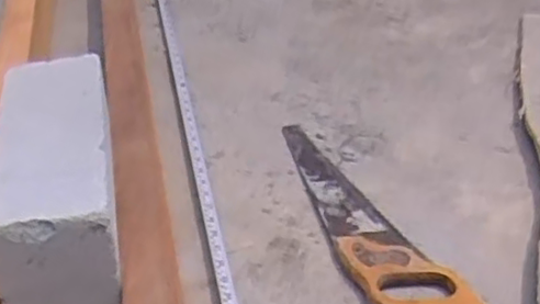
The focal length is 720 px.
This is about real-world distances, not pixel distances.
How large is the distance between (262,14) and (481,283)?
78.2 centimetres

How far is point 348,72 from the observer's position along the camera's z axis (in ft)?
3.87

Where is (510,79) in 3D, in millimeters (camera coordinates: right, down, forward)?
(364, -109, 1113)

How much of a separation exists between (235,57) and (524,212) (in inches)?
21.63

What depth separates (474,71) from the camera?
116.0cm

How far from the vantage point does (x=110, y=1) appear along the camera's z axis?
1.17 m

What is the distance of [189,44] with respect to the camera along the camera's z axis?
1.24m

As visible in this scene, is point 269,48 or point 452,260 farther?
point 269,48

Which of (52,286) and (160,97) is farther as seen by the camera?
(160,97)

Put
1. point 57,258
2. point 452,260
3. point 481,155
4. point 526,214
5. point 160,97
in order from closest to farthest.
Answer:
point 57,258 < point 452,260 < point 526,214 < point 481,155 < point 160,97

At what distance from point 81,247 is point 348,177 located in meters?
0.44

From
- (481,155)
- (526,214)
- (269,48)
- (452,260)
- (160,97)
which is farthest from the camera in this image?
(269,48)

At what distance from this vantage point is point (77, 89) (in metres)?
0.71

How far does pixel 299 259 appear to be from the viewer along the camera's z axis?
80.9 centimetres

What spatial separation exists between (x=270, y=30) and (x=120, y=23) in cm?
33.5

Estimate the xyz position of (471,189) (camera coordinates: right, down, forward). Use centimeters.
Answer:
(25.1, 4.7, 91.3)

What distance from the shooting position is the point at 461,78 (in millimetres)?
1147

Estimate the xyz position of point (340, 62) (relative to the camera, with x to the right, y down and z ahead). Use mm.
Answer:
(117, -149, 1208)

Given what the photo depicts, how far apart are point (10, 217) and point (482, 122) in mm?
708

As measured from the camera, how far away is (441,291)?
2.446 ft

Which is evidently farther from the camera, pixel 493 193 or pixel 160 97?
pixel 160 97

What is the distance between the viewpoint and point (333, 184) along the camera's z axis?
91.3 centimetres

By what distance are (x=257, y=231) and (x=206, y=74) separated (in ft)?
1.24
